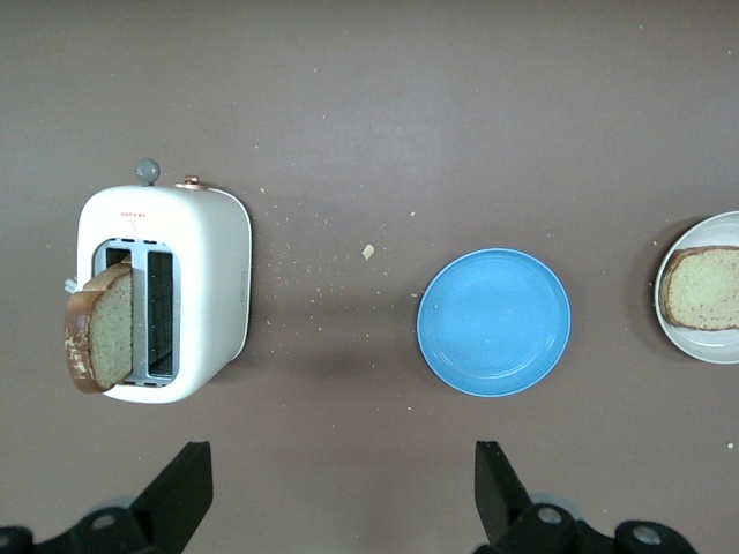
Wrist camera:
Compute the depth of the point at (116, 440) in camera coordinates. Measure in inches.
25.3 in.
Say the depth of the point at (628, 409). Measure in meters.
0.617 m.
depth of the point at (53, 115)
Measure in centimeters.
56.8 cm.
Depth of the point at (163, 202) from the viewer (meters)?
0.427 m.
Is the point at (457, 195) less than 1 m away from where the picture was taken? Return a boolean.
True
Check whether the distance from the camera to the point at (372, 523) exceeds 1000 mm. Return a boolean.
False
